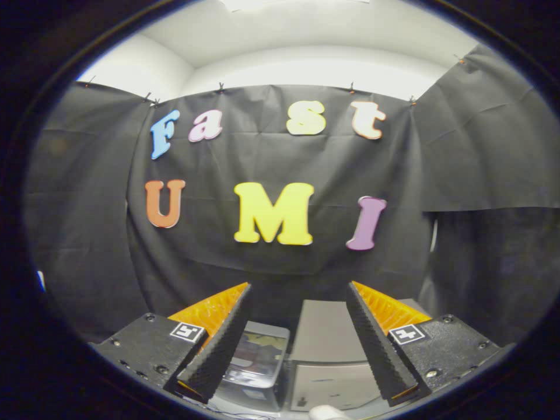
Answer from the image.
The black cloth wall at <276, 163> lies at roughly 83.7 cm from the camera.
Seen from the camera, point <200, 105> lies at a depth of 87.8 cm.
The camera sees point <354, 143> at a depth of 78.6 cm.
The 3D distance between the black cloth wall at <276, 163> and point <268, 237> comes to 38.8 cm.
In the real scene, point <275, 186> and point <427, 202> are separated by 72.7 cm, point to point.
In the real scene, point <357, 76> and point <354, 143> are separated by 57.5 cm, point to point.
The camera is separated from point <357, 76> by 76.5 cm.
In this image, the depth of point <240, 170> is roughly 85.9 cm.
